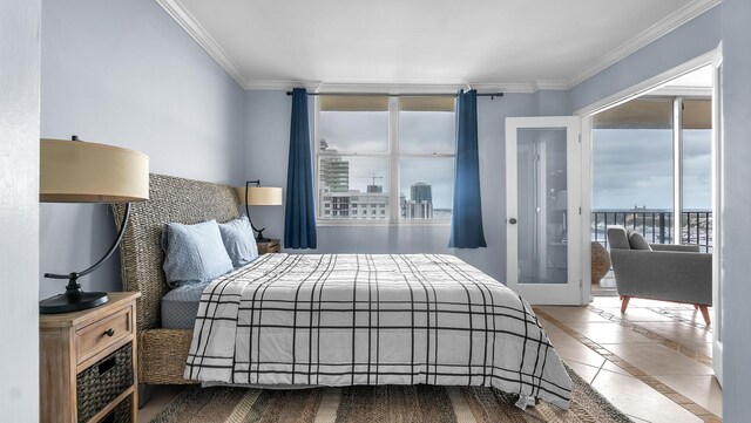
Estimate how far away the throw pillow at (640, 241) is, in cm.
391.6
